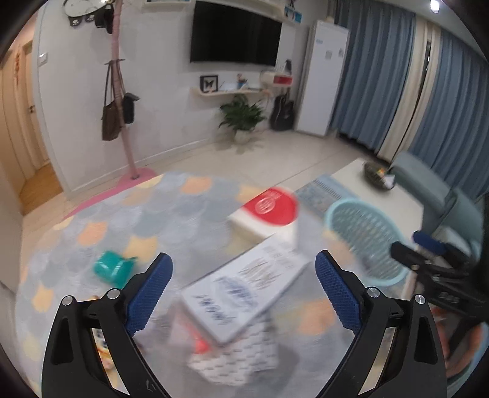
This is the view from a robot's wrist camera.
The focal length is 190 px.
Input: What is the position of the red label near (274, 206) in mm, measured from the camera along the axes x forward, y right, z down?
Output: 247, 39, 5
